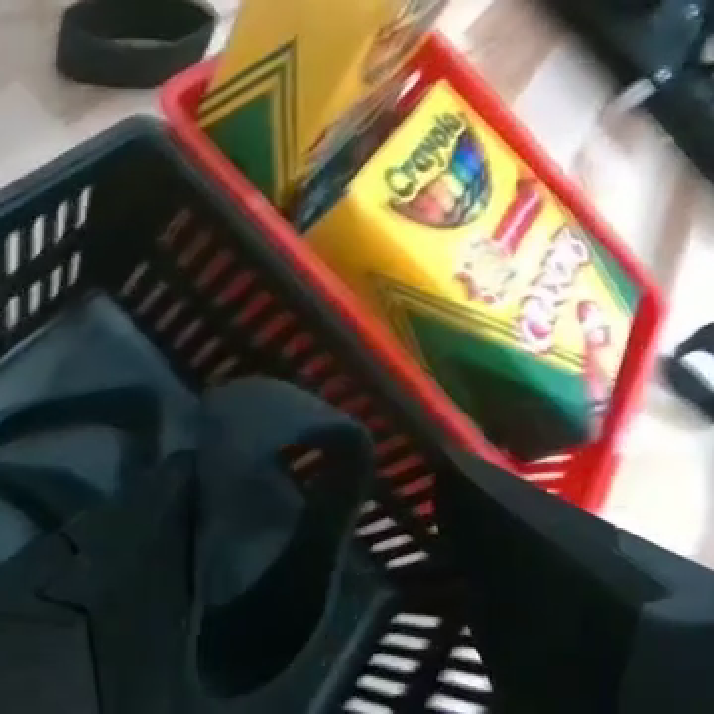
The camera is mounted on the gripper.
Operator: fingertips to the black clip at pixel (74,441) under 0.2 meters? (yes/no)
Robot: yes
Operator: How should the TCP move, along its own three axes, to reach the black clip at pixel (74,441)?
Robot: 0.060 meters left, 0.021 meters down, 0.053 meters forward
